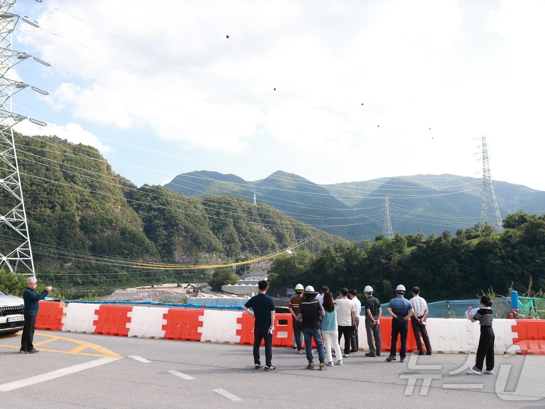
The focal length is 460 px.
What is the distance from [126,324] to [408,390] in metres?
9.20

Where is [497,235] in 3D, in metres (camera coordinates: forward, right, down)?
(74.54, 36.06, 4.98)

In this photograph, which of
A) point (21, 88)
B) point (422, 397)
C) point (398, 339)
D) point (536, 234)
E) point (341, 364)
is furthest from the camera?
point (536, 234)

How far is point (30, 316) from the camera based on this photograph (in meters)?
10.2

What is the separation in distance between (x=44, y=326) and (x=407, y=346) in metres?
11.4

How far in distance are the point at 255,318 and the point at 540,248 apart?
225 ft

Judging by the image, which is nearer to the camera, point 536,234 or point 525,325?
point 525,325

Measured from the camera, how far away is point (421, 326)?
35.7 ft

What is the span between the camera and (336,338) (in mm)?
9719

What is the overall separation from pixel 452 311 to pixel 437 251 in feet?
195

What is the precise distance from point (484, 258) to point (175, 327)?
67.0 meters

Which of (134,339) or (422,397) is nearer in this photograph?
(422,397)

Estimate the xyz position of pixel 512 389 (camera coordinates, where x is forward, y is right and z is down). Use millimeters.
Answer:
(7557, 3903, 3003)

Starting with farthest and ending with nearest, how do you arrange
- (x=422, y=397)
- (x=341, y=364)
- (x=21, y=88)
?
1. (x=21, y=88)
2. (x=341, y=364)
3. (x=422, y=397)

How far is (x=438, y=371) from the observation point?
356 inches

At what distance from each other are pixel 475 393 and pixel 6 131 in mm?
52186

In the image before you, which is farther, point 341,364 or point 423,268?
point 423,268

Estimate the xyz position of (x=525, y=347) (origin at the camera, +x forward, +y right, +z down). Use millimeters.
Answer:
(10959, 5947, 3373)

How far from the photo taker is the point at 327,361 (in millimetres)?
9615

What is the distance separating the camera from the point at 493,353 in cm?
875

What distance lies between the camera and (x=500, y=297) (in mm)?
25347

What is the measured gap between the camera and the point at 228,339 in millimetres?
12815

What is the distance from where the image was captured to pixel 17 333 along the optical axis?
13.0 metres
